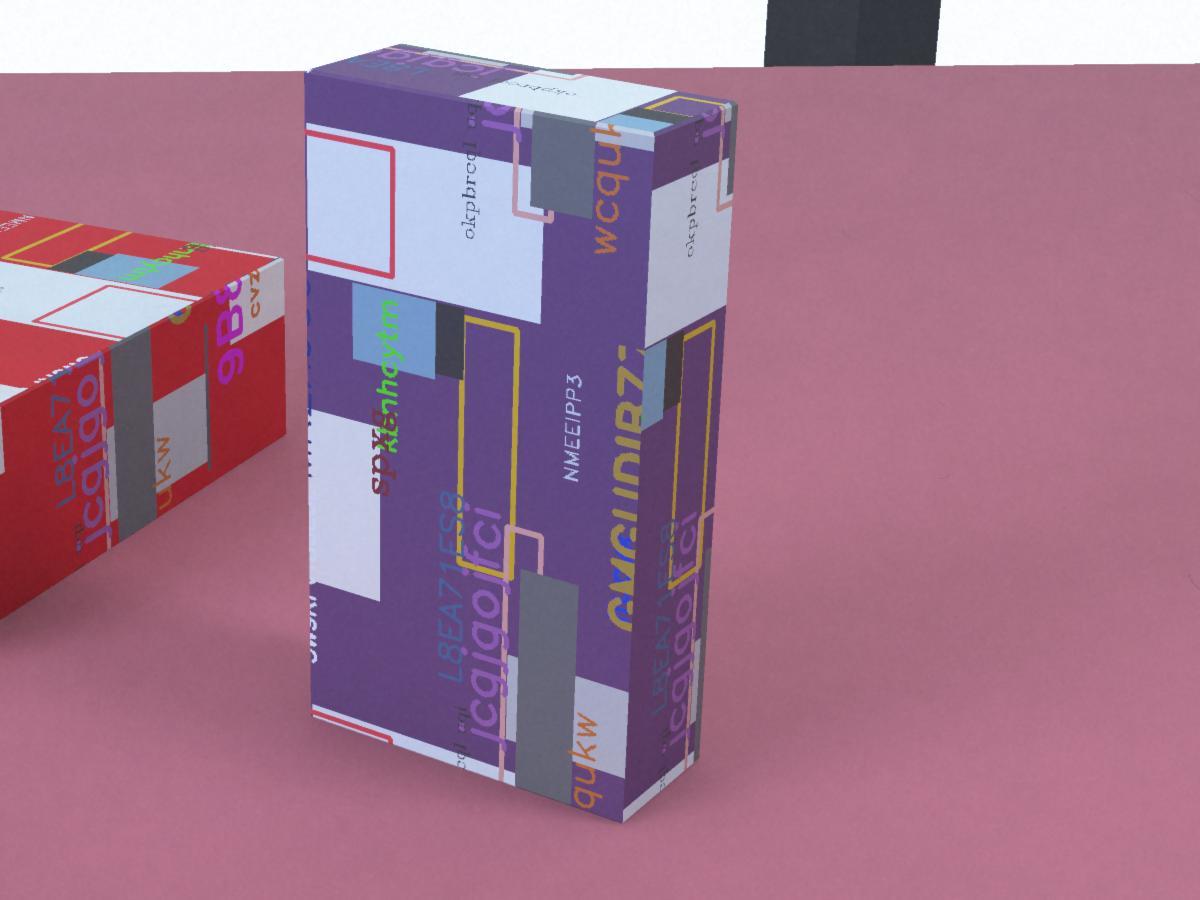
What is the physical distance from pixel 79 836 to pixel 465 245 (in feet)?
0.539

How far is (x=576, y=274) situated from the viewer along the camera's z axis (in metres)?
0.517

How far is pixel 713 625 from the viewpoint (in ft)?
2.170

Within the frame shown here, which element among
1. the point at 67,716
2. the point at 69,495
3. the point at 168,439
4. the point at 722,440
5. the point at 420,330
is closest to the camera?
the point at 420,330

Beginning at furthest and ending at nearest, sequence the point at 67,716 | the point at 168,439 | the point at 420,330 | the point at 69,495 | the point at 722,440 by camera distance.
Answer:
1. the point at 722,440
2. the point at 168,439
3. the point at 69,495
4. the point at 67,716
5. the point at 420,330

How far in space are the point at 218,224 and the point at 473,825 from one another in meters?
0.502

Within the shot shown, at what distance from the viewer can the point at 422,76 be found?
0.537m

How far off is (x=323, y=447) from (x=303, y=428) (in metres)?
0.220

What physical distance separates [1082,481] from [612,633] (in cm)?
27.8

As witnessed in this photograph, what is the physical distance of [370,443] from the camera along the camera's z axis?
22.19 inches

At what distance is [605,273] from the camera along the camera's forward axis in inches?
20.21

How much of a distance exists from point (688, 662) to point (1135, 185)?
621mm

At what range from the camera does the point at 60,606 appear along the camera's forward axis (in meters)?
0.657

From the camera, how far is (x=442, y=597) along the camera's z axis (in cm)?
56.7

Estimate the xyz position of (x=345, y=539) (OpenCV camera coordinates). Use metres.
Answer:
(-0.063, 0.022, 0.577)

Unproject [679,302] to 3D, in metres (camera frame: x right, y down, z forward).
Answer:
(0.018, -0.033, 0.524)

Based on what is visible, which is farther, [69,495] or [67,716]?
[69,495]

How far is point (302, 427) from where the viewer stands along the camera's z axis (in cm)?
79.0

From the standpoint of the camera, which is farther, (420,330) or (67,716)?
(67,716)

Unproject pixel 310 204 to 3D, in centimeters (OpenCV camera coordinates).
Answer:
(-6.8, -5.8, 55.1)

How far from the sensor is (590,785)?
561 mm
